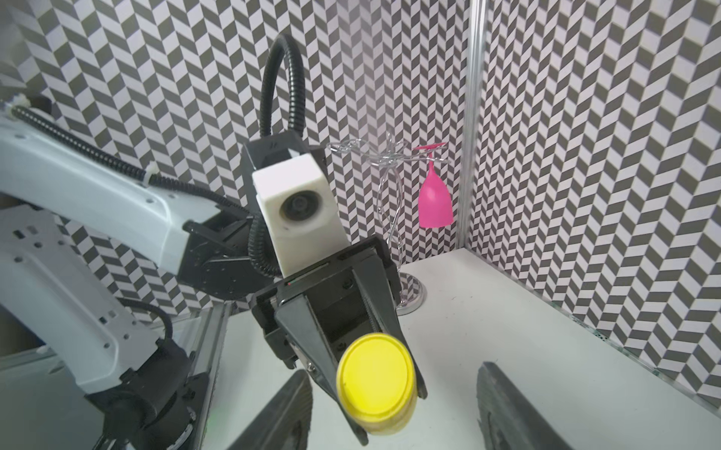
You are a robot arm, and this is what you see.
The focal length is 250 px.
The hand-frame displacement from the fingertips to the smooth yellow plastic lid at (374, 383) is 0.6cm left, 1.0cm down and 0.5cm forward.
